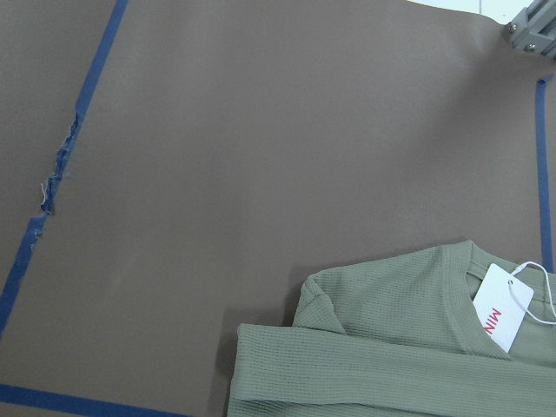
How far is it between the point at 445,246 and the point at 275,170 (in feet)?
0.478

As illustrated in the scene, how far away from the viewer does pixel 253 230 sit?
12.01 inches

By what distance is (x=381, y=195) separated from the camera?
330mm

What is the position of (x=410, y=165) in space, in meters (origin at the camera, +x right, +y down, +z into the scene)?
(0.112, -0.038, 0.342)

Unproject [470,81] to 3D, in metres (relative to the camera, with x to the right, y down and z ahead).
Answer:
(0.181, -0.123, 0.381)

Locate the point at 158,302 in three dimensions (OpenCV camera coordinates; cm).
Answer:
(-8.3, 6.3, 27.9)

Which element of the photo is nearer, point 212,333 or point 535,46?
point 212,333

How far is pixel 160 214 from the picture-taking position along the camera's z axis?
0.979 ft

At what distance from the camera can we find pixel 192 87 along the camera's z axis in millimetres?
335

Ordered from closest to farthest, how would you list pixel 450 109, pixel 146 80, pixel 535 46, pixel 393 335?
pixel 393 335
pixel 146 80
pixel 450 109
pixel 535 46

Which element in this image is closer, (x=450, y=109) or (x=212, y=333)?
(x=212, y=333)

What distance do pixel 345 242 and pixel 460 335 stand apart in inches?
4.24

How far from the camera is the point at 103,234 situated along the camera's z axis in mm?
288

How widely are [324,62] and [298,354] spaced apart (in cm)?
24.9

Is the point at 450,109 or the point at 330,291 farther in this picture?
the point at 450,109

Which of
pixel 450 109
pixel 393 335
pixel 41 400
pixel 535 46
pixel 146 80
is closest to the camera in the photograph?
pixel 41 400

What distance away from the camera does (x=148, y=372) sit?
26.5 cm

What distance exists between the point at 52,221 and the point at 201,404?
16.3 cm

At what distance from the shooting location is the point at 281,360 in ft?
0.877

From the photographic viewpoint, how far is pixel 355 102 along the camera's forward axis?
355 millimetres

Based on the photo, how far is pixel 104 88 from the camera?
0.323m

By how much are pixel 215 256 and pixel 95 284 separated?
8.3 cm

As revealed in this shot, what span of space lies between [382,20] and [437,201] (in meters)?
0.186
